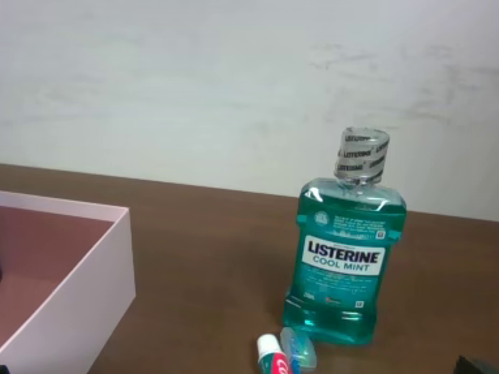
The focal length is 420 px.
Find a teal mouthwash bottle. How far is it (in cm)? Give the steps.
Location: (353, 210)
Edge pixels: (298, 225), (393, 243)
Size in the image = sqrt((393 - 298)^2 + (243 - 225)^2) = 97 px
Physical size ≈ 7.0 cm
Depth = focal length * physical size / size in the image = 420 * 7.0 / 97 = 30.3 cm
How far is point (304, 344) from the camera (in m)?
0.333
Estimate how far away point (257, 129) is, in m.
0.592
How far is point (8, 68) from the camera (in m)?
0.625
